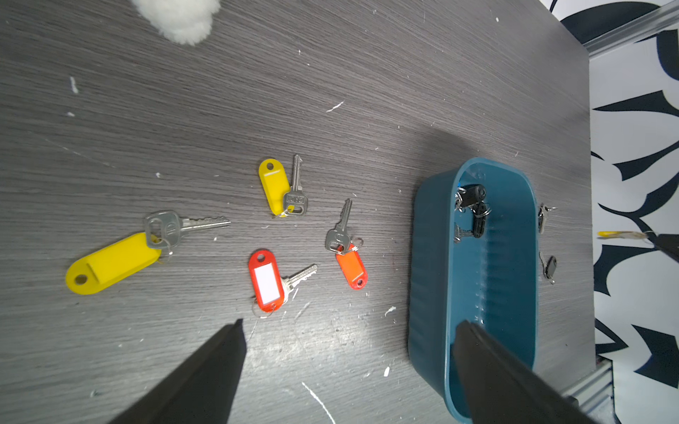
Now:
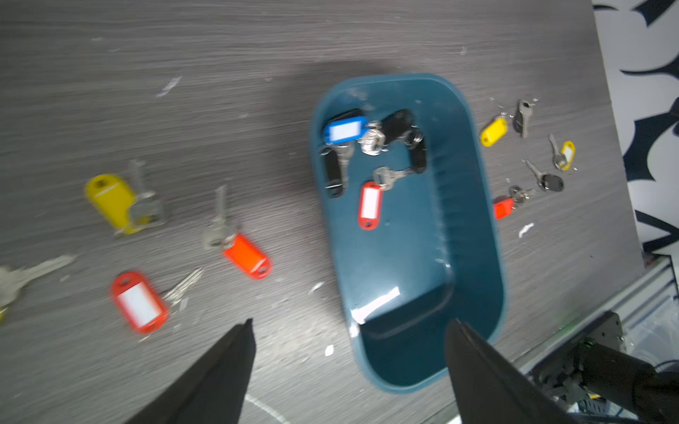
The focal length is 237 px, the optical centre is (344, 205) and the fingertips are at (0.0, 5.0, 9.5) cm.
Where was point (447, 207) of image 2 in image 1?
[492, 271]
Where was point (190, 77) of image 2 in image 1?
[351, 105]
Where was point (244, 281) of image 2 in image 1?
[343, 287]
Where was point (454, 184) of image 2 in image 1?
[504, 254]
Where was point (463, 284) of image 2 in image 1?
[492, 340]
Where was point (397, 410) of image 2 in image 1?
out of view
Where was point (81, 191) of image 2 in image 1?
[254, 167]
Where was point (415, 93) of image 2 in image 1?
[499, 178]
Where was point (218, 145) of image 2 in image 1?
[354, 165]
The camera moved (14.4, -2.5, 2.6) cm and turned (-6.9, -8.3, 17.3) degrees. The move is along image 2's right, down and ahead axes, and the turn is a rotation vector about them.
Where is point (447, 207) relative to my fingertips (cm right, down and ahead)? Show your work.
Match in image 1: (492, 271)
Lens distortion: small
Without the rotation = (492, 271) rotated by (6.9, 8.3, -17.3) degrees = (552, 191)
Parallax in x = 552 − 447 = 105 px
Pixels from centre = 552 − 344 = 208 px
Depth = (focal length × move right − pixels from centre × move ahead) ÷ parallax = (237 × 14.4 − 208 × 2.6) ÷ 105 = (3412.8 − 540.8) ÷ 105 = 2872 ÷ 105 = 27.4 cm
Right of the camera = (x − centre x) × depth ÷ focal length = (447 − 344) × 27.4 ÷ 237 = 11.9 cm
Down from the camera = (y − centre y) × depth ÷ focal length = (207 − 205) × 27.4 ÷ 237 = 0.2 cm
Offset = (right, down, depth) − fingertips = (11.9, 0.2, 27.4) − (0.0, 5.0, 9.5) = (11.9, -4.8, 17.9) cm
Between the fingers? no
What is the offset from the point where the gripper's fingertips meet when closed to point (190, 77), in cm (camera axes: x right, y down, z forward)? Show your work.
Match in image 1: (351, 105)
Lens distortion: small
Without the rotation = (351, 105) rotated by (6.9, 8.3, -17.3) degrees = (350, 66)
Parallax in x = 350 − 190 = 160 px
Pixels from centre = 350 − 344 = 6 px
Depth = (focal length × move right − pixels from centre × move ahead) ÷ parallax = (237 × 14.4 − 6 × 2.6) ÷ 160 = (3412.8 − 15.6) ÷ 160 = 3397.2 ÷ 160 = 21.2 cm
Right of the camera ≈ -13.8 cm
Down from the camera ≈ -10.7 cm
Offset = (right, down, depth) − fingertips = (-13.8, -10.7, 21.2) − (0.0, 5.0, 9.5) = (-13.8, -15.7, 11.7) cm
Between the fingers? no
